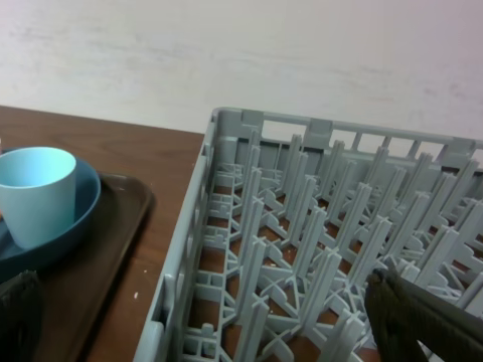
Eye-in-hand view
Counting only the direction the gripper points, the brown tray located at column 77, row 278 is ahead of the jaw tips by 17 cm.
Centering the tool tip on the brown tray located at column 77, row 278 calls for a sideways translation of 11 cm left.
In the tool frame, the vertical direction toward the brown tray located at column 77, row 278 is down.
